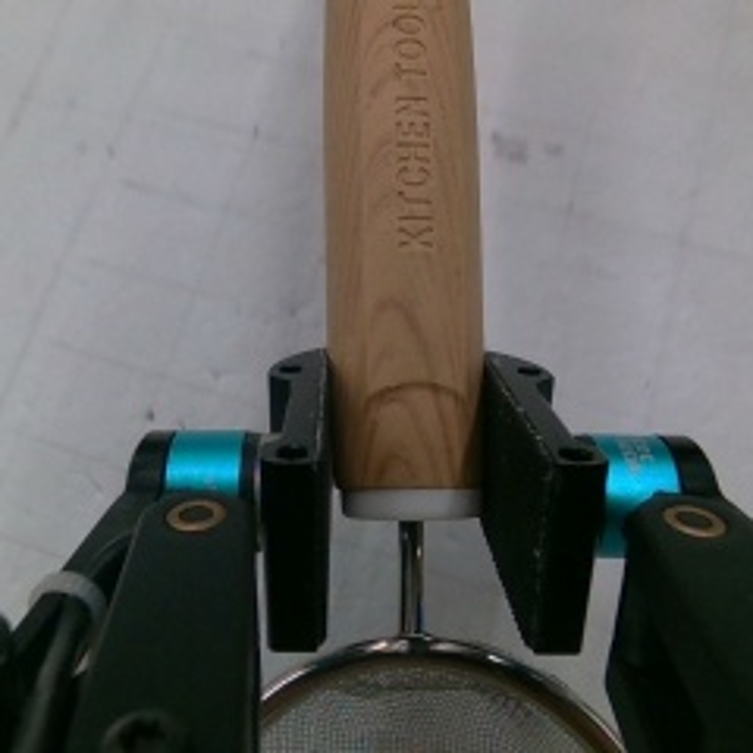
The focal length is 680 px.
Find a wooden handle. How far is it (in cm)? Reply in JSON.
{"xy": [400, 101], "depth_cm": 10.3}
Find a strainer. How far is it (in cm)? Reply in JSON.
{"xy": [415, 691], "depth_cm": 8.8}
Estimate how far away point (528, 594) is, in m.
0.081
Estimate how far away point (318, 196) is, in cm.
14.8
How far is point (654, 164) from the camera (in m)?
0.146
